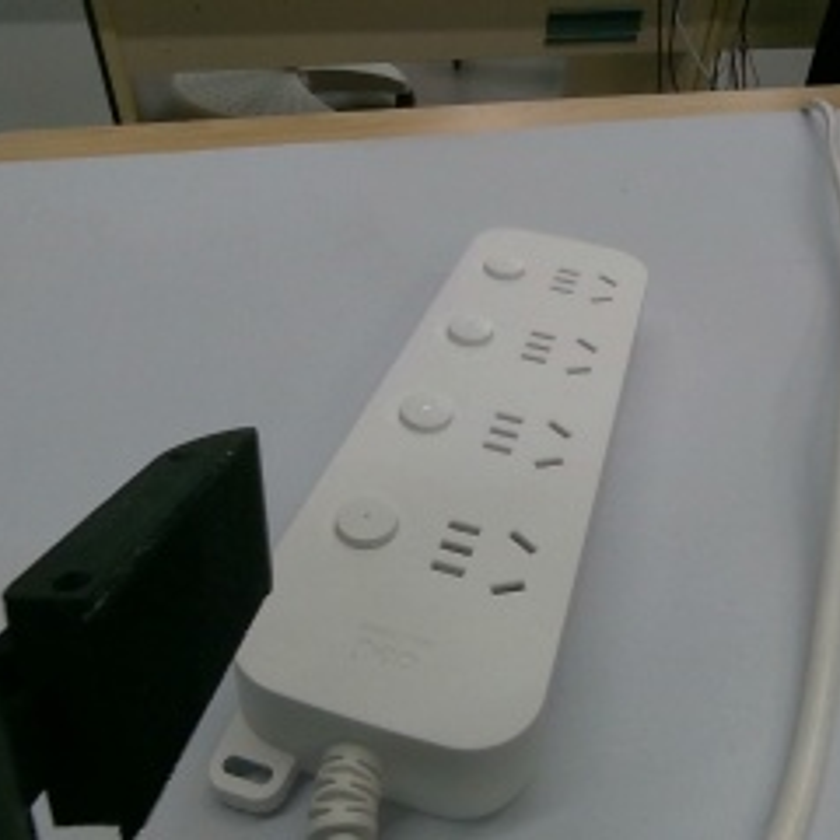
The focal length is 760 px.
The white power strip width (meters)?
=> 0.065 m.
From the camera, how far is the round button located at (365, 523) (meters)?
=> 0.176 m.
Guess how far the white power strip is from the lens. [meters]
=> 0.158 m.
